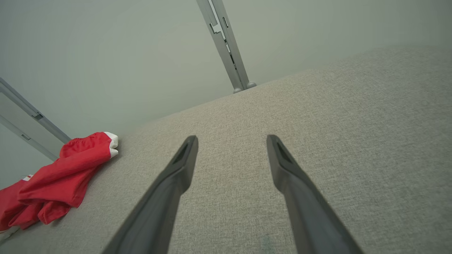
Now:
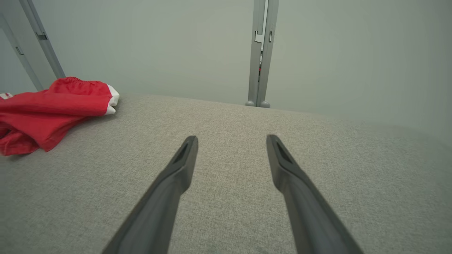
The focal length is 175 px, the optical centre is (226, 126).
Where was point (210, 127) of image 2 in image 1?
[199, 129]
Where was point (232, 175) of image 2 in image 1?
[227, 161]
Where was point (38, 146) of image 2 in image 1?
[69, 206]
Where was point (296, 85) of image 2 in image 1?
[271, 54]
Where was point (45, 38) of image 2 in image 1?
[41, 117]
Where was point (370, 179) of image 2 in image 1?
[352, 112]
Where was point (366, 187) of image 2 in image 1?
[349, 121]
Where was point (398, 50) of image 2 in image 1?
out of view
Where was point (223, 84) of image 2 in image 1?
[206, 84]
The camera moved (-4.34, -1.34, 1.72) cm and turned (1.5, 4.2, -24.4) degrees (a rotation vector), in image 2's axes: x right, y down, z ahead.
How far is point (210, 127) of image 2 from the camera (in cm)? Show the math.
Match in image 1: (199, 129)
Lens distortion: small
Corrected for the turn = (199, 129) rotated by (-1.5, -4.2, 24.4) degrees = (186, 119)
Shift in x = 186 - 210 = -24 px
Pixels from centre = 186 - 226 = -40 px
Depth = (focal length * move right - pixels from centre * move ahead) / shift = (175 * (-4.34) - (-40) * 1.72) / (-24) = (-759.5 - (-68.8)) / (-24) = -690.7 / (-24) = 28.8 cm
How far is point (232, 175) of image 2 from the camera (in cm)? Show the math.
Match in image 1: (227, 161)
Lens distortion: small
Corrected for the turn = (227, 161) rotated by (-1.5, -4.2, 24.4) degrees = (199, 160)
Shift in x = 199 - 232 = -33 px
Pixels from centre = 199 - 226 = -27 px
Depth = (focal length * move right - pixels from centre * move ahead) / shift = (175 * (-4.34) - (-27) * 1.72) / (-33) = (-759.5 - (-46.44)) / (-33) = -713.06 / (-33) = 21.6 cm
